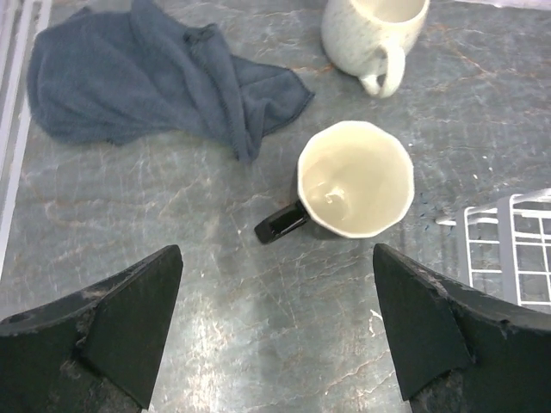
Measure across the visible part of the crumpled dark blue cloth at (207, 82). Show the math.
Physical span ≈ 28.2 cm
Edges: (29, 62), (313, 94)
Apparent span = sqrt((313 - 29)^2 + (94 - 62)^2) = 286 px
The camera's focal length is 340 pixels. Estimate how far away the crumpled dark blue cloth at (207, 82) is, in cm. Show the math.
Depth = focal length * physical span / apparent span = 340 * 28.2 / 286 = 33.5 cm
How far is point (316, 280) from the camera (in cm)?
32.8
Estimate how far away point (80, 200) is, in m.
0.32
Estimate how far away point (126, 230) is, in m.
0.32
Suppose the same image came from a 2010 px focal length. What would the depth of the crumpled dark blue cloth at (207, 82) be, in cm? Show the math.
Depth = focal length * physical span / apparent span = 2010 * 28.2 / 286 = 198.2 cm
